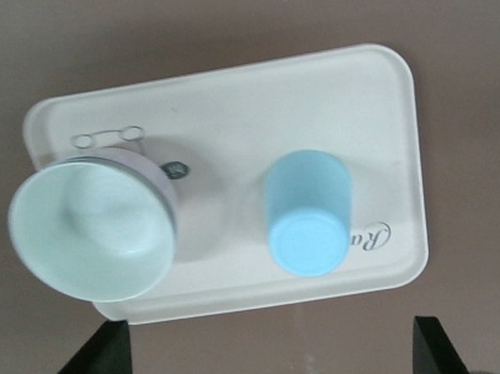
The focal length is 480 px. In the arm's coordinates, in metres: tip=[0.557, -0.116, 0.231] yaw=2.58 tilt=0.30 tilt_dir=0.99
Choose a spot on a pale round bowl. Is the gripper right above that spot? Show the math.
Pale round bowl: pixel (94, 230)
Spot straight below the gripper: (291, 116)
Error right in the picture ≈ -0.168 m
Error up in the picture ≈ -0.090 m
Picture right, in the arm's axes = (cos(yaw), sin(yaw)) = (cos(2.58), sin(2.58)) = (-0.846, 0.533)
Picture up, in the arm's axes = (-sin(yaw), cos(yaw)) = (-0.533, -0.846)
Move = error right × picture right + error up × picture up = -0.168 × (-0.846, 0.533) + (-0.090) × (-0.533, -0.846) = (0.190, -0.013) m
Target = tip + move = (0.557, -0.116) + (0.190, -0.013) = (0.747, -0.129) m
Distance to move = √(0.190² + (-0.013)²) = 0.190 m
Lined up (within 0.02 m)? 0.190 ≥ 0.02, so no
